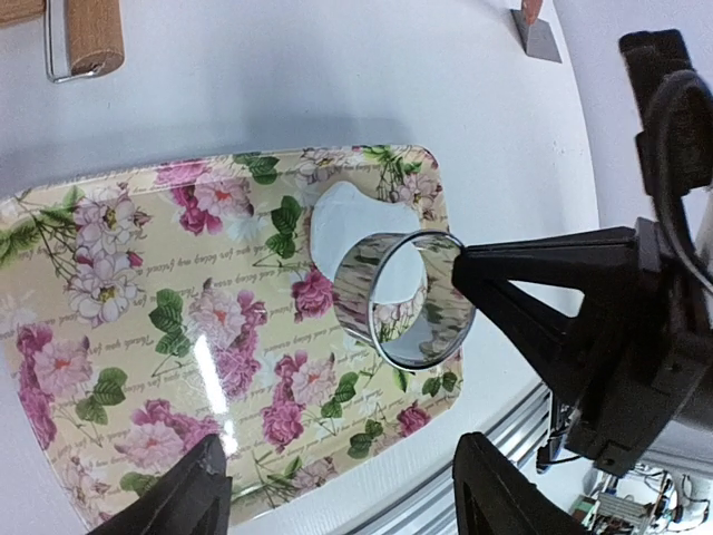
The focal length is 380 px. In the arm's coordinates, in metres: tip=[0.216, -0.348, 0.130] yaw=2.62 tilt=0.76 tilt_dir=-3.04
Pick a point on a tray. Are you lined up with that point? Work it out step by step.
Tray: pixel (167, 314)
Where the gripper would land, going straight down: (208, 351)
Error right in the image: about -0.021 m
Error up in the image: about 0.021 m
Image right, in the arm's axes = (cos(yaw), sin(yaw)) = (cos(2.62), sin(2.62)) = (-0.867, 0.498)
Image up, in the arm's axes = (-sin(yaw), cos(yaw)) = (-0.498, -0.867)
Move = error right * image right + error up * image up = -0.021 * (-0.867, 0.498) + 0.021 * (-0.498, -0.867) = (0.008, -0.029) m
Target = tip + move = (0.216, -0.348) + (0.008, -0.029) = (0.224, -0.377) m
Distance to move = sqrt(0.008^2 + (-0.029)^2) = 0.030 m
Lined up (within 0.02 m)? 0.030 >= 0.02, so no
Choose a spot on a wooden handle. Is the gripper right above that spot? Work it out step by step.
Wooden handle: pixel (95, 39)
Where the gripper would land, going straight down: (208, 351)
Error right in the image: about -0.070 m
Error up in the image: about 0.157 m
Image right, in the arm's axes = (cos(yaw), sin(yaw)) = (cos(2.62), sin(2.62)) = (-0.867, 0.498)
Image up, in the arm's axes = (-sin(yaw), cos(yaw)) = (-0.498, -0.867)
Move = error right * image right + error up * image up = -0.070 * (-0.867, 0.498) + 0.157 * (-0.498, -0.867) = (-0.017, -0.171) m
Target = tip + move = (0.216, -0.348) + (-0.017, -0.171) = (0.199, -0.519) m
Distance to move = sqrt((-0.017)^2 + (-0.171)^2) = 0.172 m
Lined up (within 0.02 m)? 0.172 >= 0.02, so no
